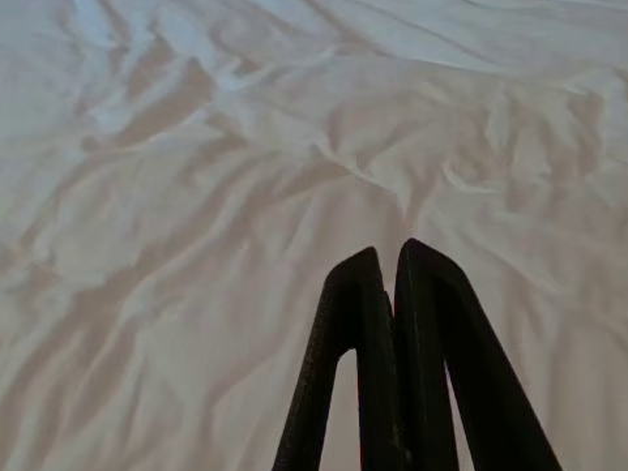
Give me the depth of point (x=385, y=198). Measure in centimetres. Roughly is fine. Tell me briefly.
56 centimetres or so.

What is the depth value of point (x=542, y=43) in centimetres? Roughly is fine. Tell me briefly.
It's 75 centimetres away.

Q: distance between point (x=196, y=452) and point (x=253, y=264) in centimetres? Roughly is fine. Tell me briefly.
I'd say 13 centimetres.

